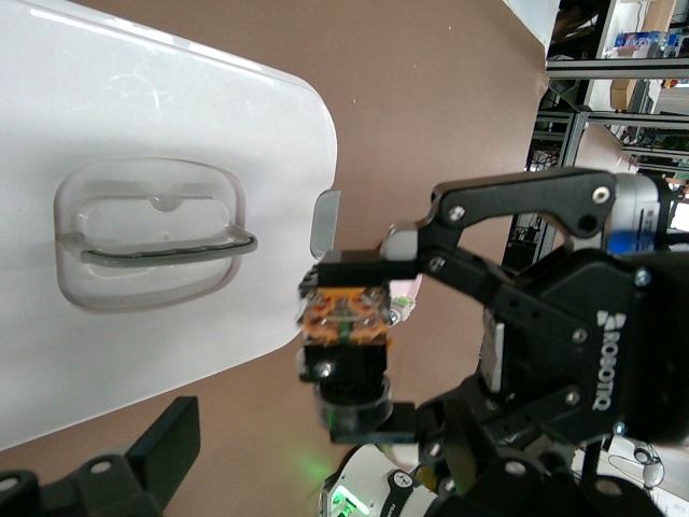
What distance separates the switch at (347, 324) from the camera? about 168 mm
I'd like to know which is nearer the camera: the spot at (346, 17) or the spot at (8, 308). the spot at (8, 308)
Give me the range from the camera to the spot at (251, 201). about 314 mm
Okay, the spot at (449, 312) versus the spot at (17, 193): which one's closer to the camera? the spot at (17, 193)
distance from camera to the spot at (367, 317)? about 166 mm
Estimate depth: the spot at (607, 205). about 160 mm
